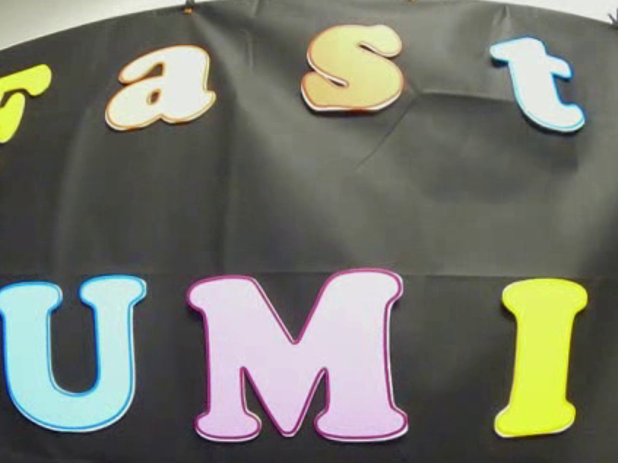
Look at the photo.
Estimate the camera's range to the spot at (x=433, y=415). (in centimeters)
66.5cm

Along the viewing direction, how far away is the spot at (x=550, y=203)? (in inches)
29.8in

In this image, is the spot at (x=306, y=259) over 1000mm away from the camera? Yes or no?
no

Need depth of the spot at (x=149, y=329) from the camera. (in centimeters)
75.1cm

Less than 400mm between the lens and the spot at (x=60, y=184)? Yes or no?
no

